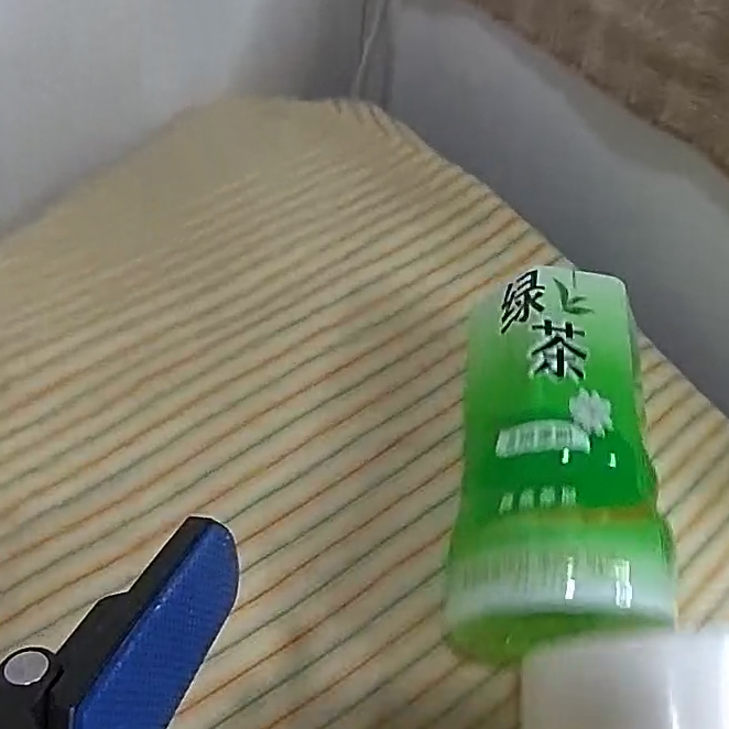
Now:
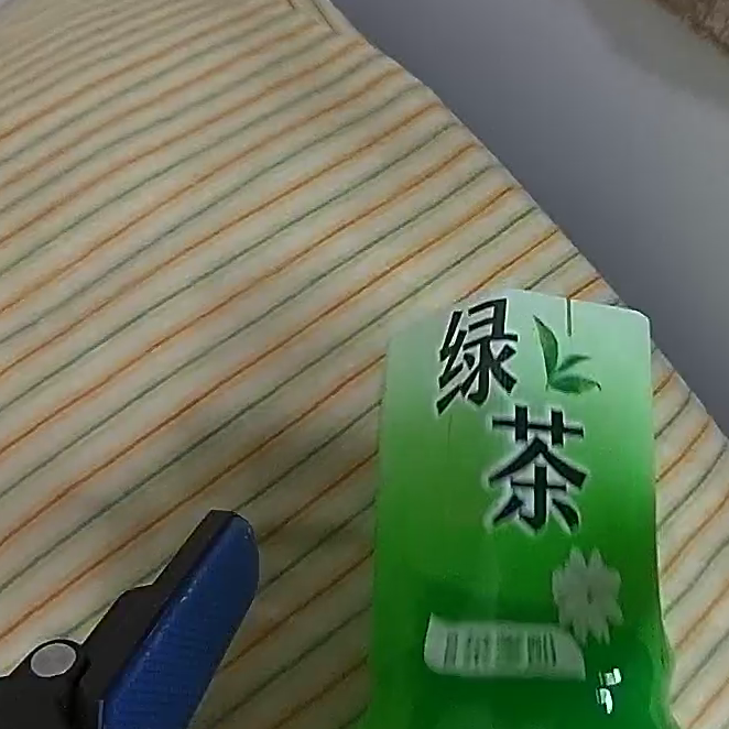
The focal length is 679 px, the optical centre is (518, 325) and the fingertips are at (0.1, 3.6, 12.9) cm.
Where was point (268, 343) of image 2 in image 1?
[390, 334]
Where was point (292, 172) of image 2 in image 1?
[400, 236]
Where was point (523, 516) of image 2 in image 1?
[551, 371]
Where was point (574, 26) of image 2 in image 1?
[579, 135]
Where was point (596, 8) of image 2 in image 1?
[592, 120]
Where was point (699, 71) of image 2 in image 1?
[663, 153]
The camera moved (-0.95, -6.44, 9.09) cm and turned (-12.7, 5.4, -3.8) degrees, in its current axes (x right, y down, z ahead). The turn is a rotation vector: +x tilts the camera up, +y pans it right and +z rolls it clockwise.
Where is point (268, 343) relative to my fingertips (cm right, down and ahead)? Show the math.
In image 1: (390, 334)
Lens distortion: small
Without the rotation = (390, 334) rotated by (12.7, -5.4, 3.8) degrees = (323, 169)
Shift in y = 169 - 343 = -174 px
Pixels from centre = 169 - 325 = -156 px
Depth = (focal length * move down - pixels from centre * move ahead) / shift = (679 * (-6.44) - (-156) * 9.09) / (-174) = (-4372.76 - (-1418.04)) / (-174) = -2954.72 / (-174) = 17.0 cm
Right of the camera ≈ -6.6 cm
Down from the camera ≈ 0.5 cm
Offset = (right, down, depth) - fingertips = (-6.6, 0.5, 17.0) - (0.1, 3.6, 12.9) = (-6.7, -3.1, 4.1) cm
Would closing now pinch that exact spot? no
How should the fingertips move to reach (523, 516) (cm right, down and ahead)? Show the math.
In image 1: (551, 371)
Lens distortion: small
Without the rotation = (551, 371) rotated by (12.7, -5.4, 3.8) degrees = (489, 220)
Shift in y = 220 - 516 = -296 px
Pixels from centre = 220 - 325 = -105 px
Depth = (focal length * move down - pixels from centre * move ahead) / shift = (679 * (-6.44) - (-105) * 9.09) / (-296) = (-4372.76 - (-954.45)) / (-296) = -3418.31 / (-296) = 11.5 cm
Right of the camera = (x - centre x) * depth / focal length = (523 - 518) * 11.5 / 679 = 0.1 cm
Down from the camera = (y - centre y) * depth / focal length = (516 - 325) * 11.5 / 679 = 3.2 cm
Offset = (right, down, depth) - fingertips = (0.1, 3.2, 11.5) - (0.1, 3.6, 12.9) = (0.0, -0.4, -1.4) cm
Would closing now pinch that exact spot? yes
